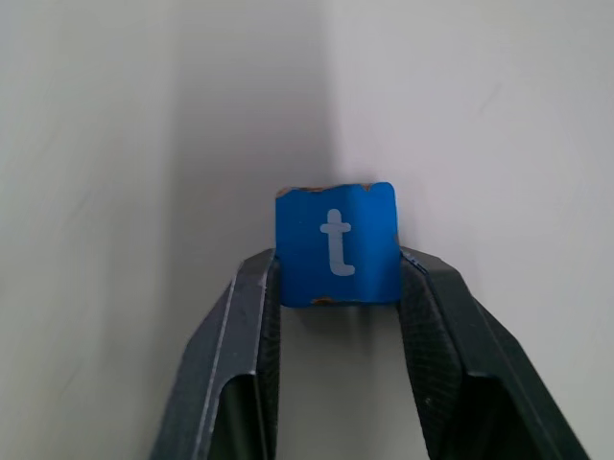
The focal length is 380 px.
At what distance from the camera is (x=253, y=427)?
0.207ft

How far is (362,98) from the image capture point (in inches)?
4.65

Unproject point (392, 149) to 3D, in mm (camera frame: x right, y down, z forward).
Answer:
(27, -24, 113)

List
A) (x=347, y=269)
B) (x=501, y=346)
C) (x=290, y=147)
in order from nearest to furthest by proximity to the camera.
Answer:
1. (x=501, y=346)
2. (x=347, y=269)
3. (x=290, y=147)

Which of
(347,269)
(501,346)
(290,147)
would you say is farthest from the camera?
(290,147)

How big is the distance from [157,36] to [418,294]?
0.12 metres

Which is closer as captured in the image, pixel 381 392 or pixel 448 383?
pixel 448 383

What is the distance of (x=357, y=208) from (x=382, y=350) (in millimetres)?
37

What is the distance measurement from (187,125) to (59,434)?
3.69 inches

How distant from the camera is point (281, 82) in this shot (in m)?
0.12

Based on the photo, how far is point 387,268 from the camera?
0.296 feet

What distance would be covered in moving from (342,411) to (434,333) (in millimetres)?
36

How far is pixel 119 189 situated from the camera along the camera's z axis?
11.5cm

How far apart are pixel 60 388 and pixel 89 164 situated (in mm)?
66

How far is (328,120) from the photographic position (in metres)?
0.12

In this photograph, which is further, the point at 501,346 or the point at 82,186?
the point at 82,186

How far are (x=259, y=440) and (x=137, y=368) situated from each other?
2.01 inches

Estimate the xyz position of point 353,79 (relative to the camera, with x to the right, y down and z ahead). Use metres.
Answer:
(0.016, -0.048, 0.120)

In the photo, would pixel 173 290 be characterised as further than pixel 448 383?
Yes

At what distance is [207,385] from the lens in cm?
5.8

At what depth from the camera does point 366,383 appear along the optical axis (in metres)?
0.09

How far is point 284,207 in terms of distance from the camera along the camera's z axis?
0.10m

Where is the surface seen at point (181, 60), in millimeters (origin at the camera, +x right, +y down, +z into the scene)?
(-41, -56, 125)
